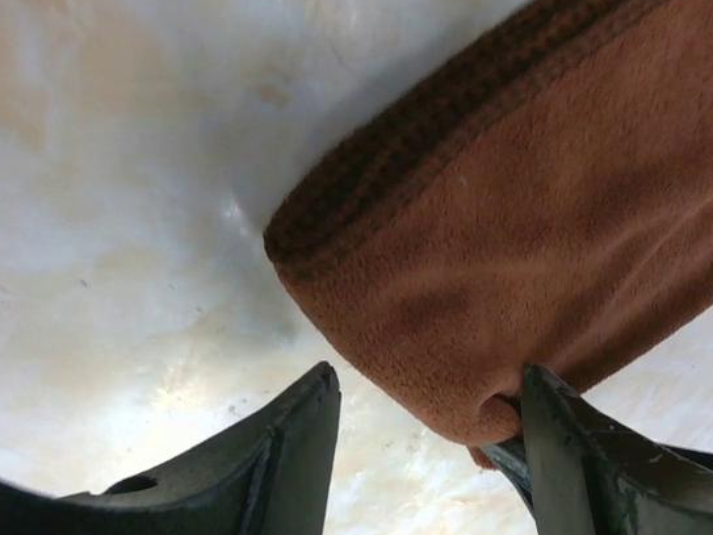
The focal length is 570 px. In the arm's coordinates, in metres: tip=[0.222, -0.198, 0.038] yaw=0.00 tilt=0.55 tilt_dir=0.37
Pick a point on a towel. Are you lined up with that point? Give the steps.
Towel: at (613, 157)
Spot straight below the gripper: (410, 352)
Offset right in the picture ≈ 0.066 m
Offset up in the picture ≈ 0.041 m
Picture right, in the arm's axes = (cos(yaw), sin(yaw)) = (cos(0.00), sin(0.00)) = (1.000, 0.000)
Picture up, in the arm's axes = (-sin(yaw), cos(yaw)) = (0.000, 1.000)
Move = offset right · picture right + offset up · picture up = 0.066 · (1.000, 0.000) + 0.041 · (0.000, 1.000) = (0.066, 0.041) m
New position = tip + move = (0.222, -0.198) + (0.066, 0.041) = (0.288, -0.157) m
Distance to move = √(0.066² + 0.041²) = 0.078 m
Lined up (within 0.02 m)? 0.078 ≥ 0.02, so no
